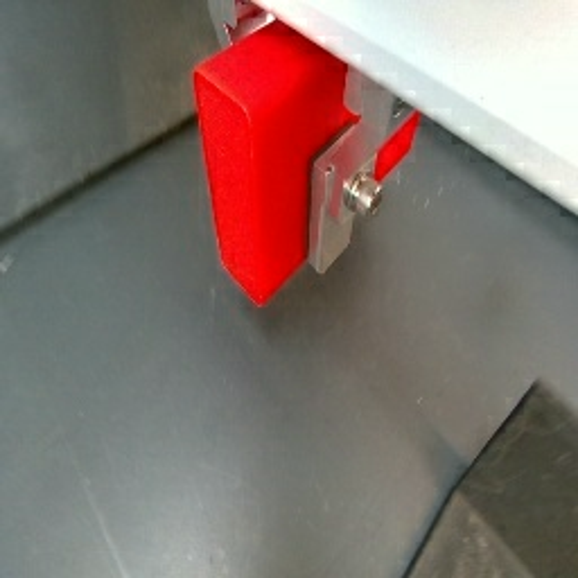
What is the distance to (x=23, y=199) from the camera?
179 millimetres

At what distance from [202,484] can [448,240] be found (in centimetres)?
15.3

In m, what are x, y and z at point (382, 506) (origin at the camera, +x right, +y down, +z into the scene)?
(0.038, 0.061, 0.131)

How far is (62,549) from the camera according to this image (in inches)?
4.82

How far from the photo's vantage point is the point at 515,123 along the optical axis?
0.200 ft

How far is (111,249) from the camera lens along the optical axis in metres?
0.182

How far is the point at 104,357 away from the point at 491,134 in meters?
0.154

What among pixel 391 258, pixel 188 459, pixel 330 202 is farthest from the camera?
pixel 391 258

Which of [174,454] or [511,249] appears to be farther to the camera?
[511,249]

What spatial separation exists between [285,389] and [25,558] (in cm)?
10.2

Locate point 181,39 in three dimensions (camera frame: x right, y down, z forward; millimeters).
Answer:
(-61, -114, 213)

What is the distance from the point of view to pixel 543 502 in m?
0.114

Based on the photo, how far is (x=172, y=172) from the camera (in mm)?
208

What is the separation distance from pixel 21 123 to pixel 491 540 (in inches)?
9.74

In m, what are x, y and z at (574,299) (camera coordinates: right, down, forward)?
(0.146, 0.004, 0.175)

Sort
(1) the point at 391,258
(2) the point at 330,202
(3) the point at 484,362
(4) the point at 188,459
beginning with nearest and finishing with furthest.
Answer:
(2) the point at 330,202 → (4) the point at 188,459 → (3) the point at 484,362 → (1) the point at 391,258

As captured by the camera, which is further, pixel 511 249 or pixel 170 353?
pixel 511 249

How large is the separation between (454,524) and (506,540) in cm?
1.7

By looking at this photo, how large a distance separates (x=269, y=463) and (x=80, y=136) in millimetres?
163

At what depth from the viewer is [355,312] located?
16.8cm

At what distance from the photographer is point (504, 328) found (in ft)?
0.546

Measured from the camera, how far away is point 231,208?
0.379ft

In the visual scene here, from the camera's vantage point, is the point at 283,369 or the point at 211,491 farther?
the point at 283,369
